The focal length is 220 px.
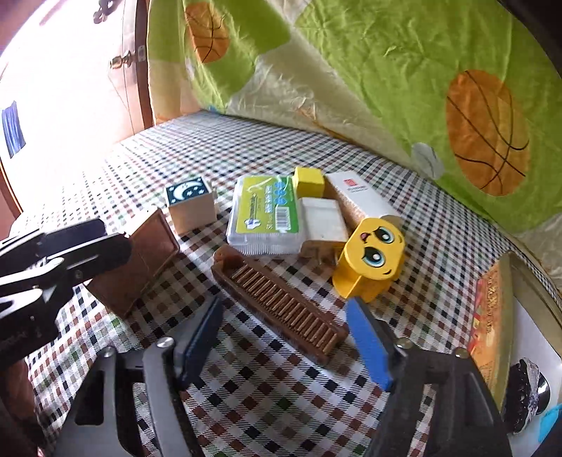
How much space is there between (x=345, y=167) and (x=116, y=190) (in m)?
0.30

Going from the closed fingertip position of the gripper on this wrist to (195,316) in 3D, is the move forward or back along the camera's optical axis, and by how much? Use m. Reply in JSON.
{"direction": "back", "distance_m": 0.045}

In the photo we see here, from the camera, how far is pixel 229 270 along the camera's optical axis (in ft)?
0.45

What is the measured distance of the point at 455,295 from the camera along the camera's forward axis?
5.79 inches

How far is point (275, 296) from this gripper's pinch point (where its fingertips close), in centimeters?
0.8

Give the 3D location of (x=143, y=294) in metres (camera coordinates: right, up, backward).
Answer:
(-0.100, -0.037, -0.127)

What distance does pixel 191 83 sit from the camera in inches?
14.54

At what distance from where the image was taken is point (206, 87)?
346 millimetres

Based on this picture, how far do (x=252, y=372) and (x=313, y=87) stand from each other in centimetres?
36.7

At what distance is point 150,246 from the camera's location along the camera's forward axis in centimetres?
12.8

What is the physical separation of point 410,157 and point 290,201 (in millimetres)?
235

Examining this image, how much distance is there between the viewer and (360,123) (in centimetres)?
28.4

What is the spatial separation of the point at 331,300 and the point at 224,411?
3.84 inches

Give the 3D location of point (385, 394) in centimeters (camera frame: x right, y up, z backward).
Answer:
(6.2, -9.3, -9.6)

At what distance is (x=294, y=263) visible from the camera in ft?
0.52

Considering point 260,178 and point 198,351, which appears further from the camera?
point 260,178

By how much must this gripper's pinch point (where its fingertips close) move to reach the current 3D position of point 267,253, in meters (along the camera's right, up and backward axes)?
(-0.012, 0.029, -0.021)

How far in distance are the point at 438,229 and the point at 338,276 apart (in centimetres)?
15.9

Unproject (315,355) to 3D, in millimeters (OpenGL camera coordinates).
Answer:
(17, -61, -104)

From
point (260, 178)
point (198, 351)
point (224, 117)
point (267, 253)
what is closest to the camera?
point (198, 351)

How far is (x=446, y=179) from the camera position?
24.5cm

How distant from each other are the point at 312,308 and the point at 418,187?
24.7 cm

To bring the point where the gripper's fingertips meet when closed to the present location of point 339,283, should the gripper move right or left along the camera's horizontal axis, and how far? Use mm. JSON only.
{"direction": "right", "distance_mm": 37}

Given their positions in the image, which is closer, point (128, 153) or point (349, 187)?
point (349, 187)

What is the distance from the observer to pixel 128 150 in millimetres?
286

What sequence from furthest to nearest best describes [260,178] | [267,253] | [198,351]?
[260,178]
[267,253]
[198,351]

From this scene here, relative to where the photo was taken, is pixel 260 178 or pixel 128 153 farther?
pixel 128 153
